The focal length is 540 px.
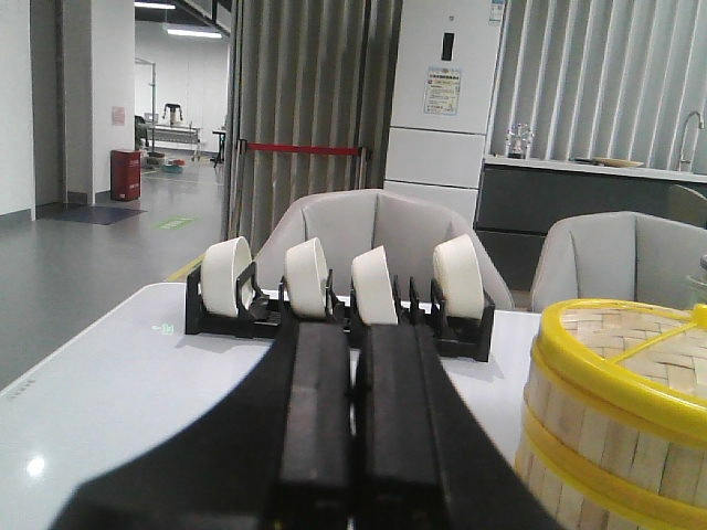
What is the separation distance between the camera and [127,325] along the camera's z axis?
724 mm

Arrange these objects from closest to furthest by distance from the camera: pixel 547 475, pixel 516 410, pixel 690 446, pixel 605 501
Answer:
1. pixel 690 446
2. pixel 605 501
3. pixel 547 475
4. pixel 516 410

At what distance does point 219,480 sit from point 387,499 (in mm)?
22

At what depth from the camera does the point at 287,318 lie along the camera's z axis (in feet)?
2.394

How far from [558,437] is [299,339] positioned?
0.344m

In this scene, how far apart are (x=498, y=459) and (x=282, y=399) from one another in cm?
3.4

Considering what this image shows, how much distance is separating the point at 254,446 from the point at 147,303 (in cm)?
80.0

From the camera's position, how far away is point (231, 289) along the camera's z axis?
2.314ft

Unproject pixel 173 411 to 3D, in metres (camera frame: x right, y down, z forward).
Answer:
(-0.174, 0.165, 0.525)

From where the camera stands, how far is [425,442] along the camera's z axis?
0.264ft

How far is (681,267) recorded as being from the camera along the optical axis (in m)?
1.101

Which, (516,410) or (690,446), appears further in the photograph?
(516,410)

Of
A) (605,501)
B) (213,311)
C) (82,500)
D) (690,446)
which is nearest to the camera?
(82,500)

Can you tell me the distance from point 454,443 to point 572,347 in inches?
13.27

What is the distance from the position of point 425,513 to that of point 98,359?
63.1 cm

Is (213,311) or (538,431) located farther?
(213,311)

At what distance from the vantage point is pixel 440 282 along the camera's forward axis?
2.424 ft

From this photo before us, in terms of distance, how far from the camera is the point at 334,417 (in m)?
0.086

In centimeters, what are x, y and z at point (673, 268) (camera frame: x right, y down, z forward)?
(64.5, 5.8, 110.4)

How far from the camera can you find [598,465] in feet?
1.176

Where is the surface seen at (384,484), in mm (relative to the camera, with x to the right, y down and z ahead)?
(4, 33, 73)

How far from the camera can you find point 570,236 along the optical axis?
3.634 ft
